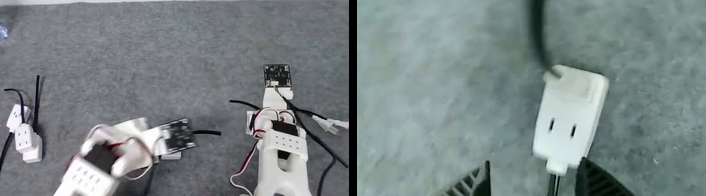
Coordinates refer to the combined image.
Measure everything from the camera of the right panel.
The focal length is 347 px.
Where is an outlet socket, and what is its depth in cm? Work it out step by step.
Pixel: (570, 123)
Edges: (554, 173), (579, 69)
Size in the image = √((579 - 554)² + (173 - 69)²) = 107 px
True size ≈ 5.9 cm
Depth = focal length × true size / size in the image = 347 × 5.9 / 107 = 19.1 cm
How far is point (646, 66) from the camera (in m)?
0.20
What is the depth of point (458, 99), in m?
0.24
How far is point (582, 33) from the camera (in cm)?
21.1
